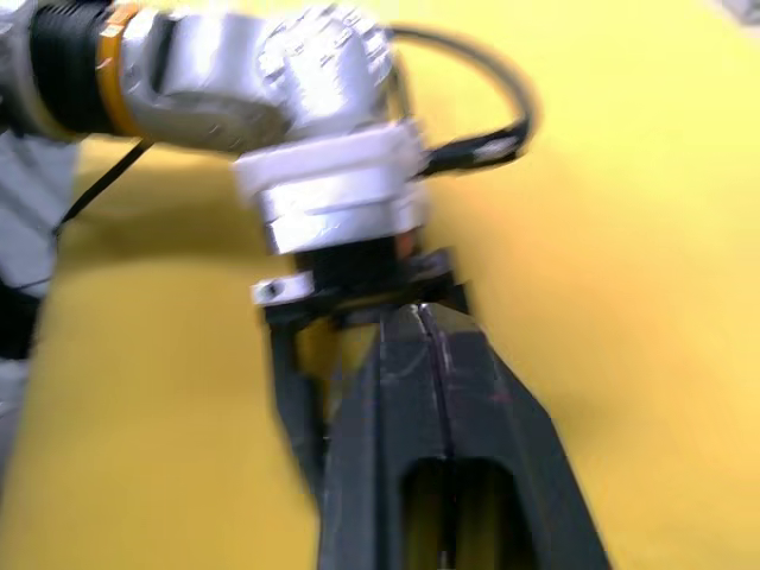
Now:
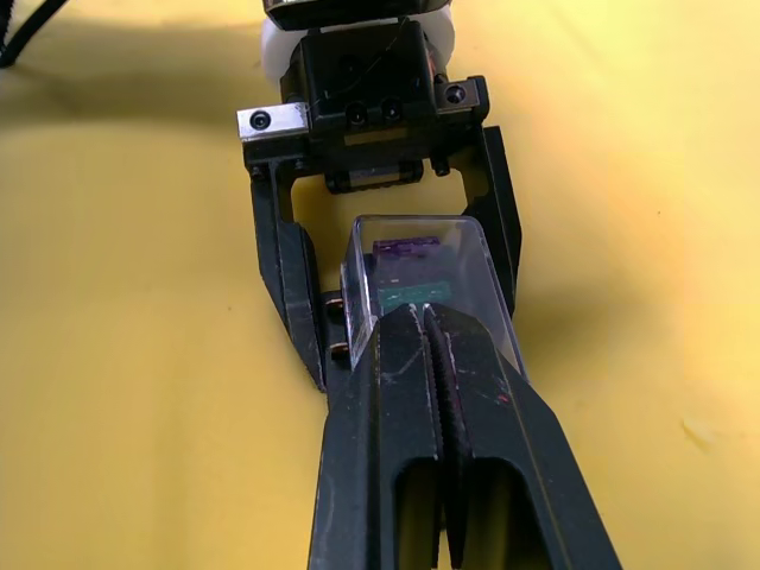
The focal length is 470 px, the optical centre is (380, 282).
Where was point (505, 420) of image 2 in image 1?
on the gripper
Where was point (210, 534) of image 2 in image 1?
out of view
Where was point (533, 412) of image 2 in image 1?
on the gripper
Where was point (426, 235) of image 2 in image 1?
hidden
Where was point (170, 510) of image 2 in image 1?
out of view
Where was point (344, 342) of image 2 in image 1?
hidden
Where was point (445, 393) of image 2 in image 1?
on the gripper
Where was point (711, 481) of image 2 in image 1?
out of view
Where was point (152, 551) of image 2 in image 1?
out of view
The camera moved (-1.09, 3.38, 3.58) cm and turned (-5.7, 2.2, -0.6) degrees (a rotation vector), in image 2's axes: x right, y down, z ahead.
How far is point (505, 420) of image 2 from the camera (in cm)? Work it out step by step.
In image 1: it moves with the camera, so can't triangulate
Depth by eye ≈ 6.3 cm
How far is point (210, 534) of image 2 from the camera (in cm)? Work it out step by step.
In image 1: out of view, so can't triangulate
Depth by eye ≈ 11.8 cm
